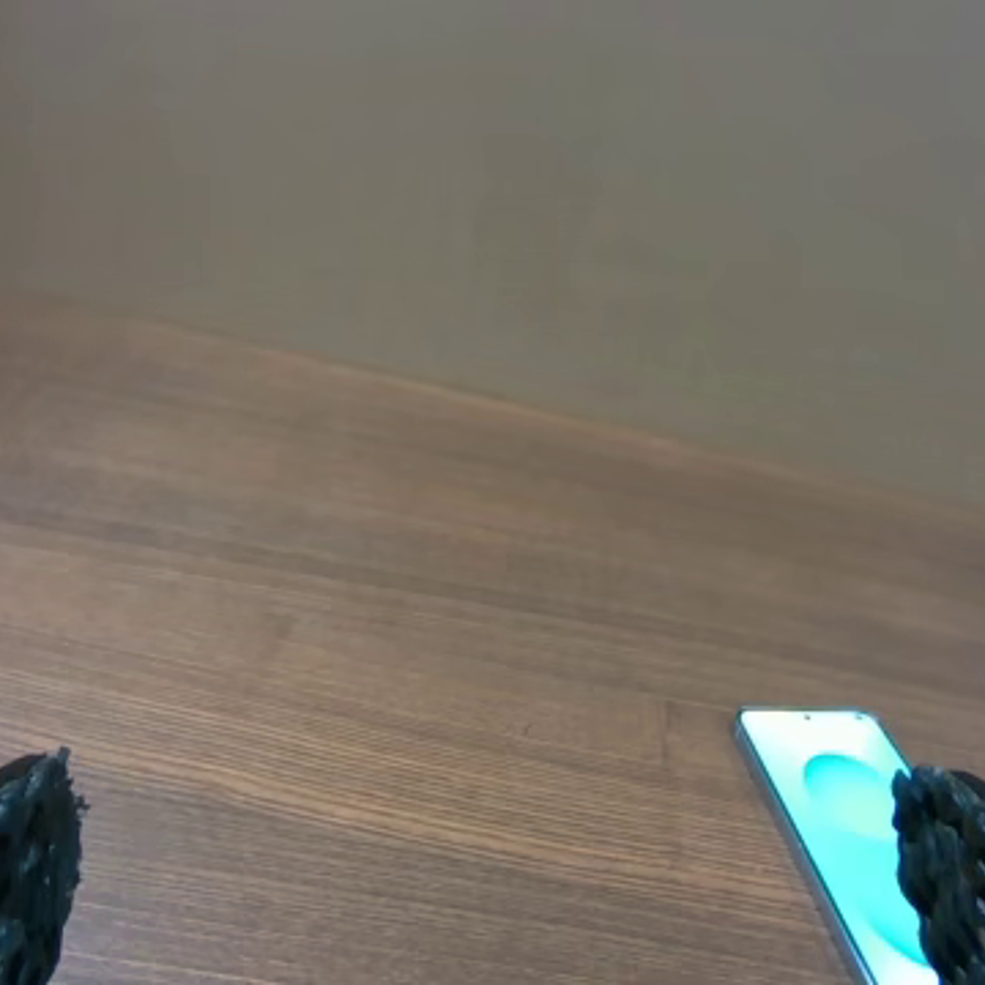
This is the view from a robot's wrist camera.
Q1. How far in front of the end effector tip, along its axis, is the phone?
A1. Approximately 21.2 cm.

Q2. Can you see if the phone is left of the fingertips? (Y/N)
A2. N

